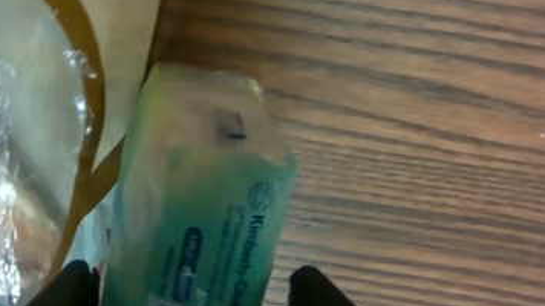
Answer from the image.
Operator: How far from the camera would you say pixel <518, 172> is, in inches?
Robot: 5.4 in
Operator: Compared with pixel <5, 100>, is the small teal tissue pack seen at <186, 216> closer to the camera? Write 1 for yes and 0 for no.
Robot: 1
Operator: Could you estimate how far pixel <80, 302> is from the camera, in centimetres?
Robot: 8.0 cm
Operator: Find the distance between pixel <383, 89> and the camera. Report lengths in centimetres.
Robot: 12.4 cm
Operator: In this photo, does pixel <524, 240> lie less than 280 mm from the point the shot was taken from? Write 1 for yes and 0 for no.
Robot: 1
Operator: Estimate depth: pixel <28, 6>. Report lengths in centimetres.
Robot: 9.2 cm
